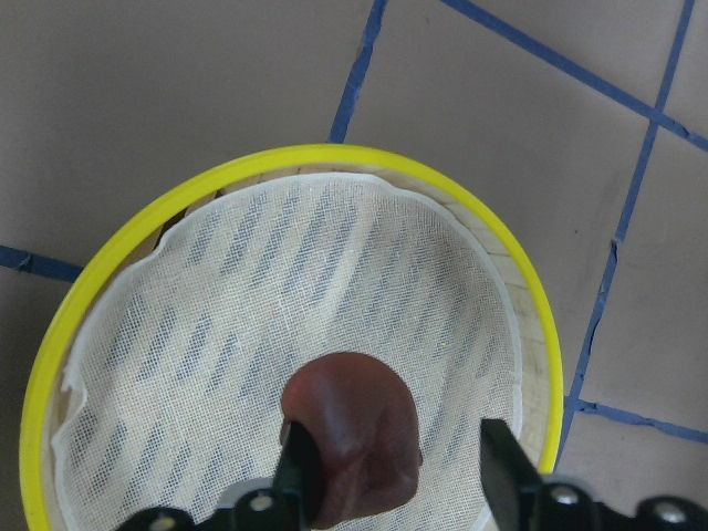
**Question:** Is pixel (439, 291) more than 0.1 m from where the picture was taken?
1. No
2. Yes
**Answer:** 2

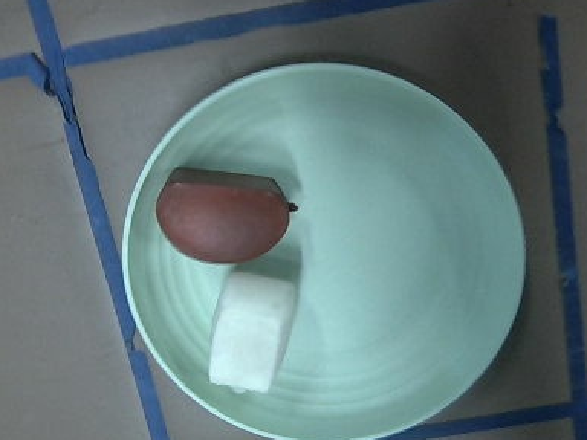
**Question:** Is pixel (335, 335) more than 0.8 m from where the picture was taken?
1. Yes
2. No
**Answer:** 2

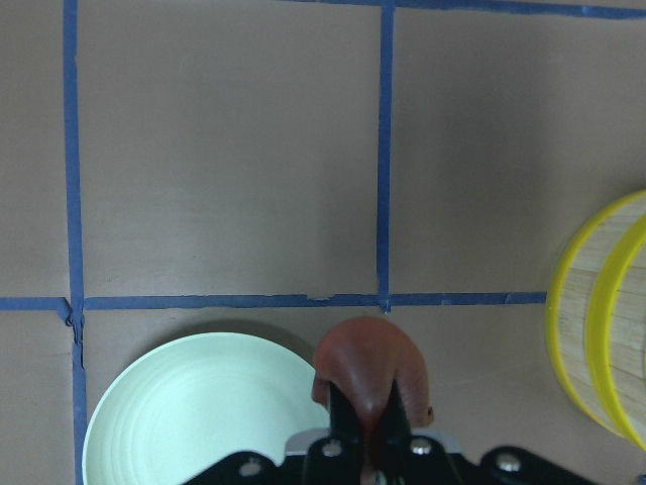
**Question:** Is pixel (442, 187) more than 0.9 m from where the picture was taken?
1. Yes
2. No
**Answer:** 2

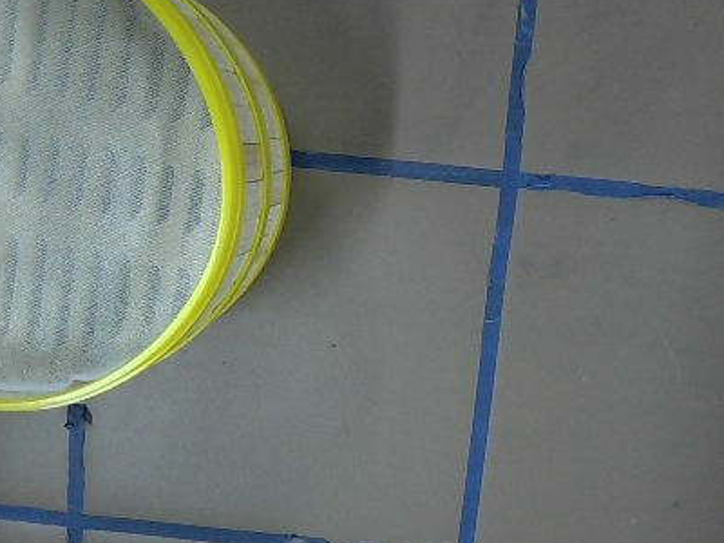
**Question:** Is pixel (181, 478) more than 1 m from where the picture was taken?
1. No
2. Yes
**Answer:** 1

